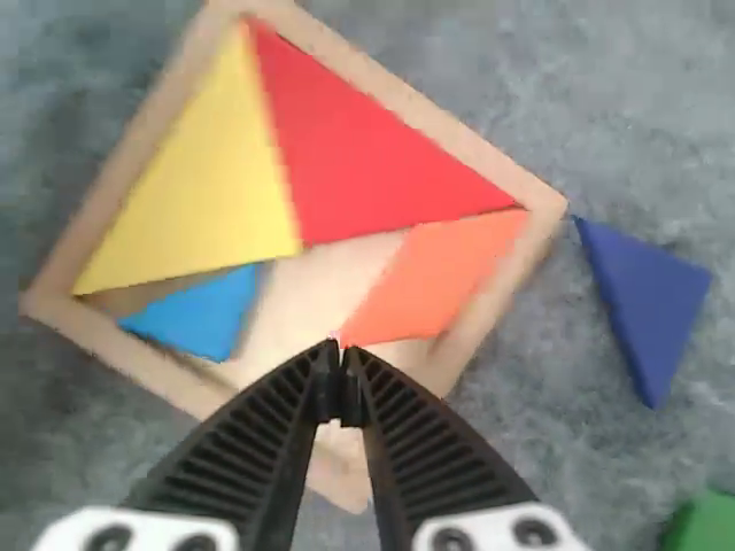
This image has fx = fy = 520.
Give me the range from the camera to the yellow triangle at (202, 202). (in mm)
167 millimeters
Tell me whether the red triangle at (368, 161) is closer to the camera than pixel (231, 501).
no
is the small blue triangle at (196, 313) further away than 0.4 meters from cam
no
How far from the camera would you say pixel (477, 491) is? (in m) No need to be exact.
0.08 meters
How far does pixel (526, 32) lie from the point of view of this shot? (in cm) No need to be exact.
17 centimeters
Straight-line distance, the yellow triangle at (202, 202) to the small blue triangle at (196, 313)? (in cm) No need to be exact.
4 centimeters
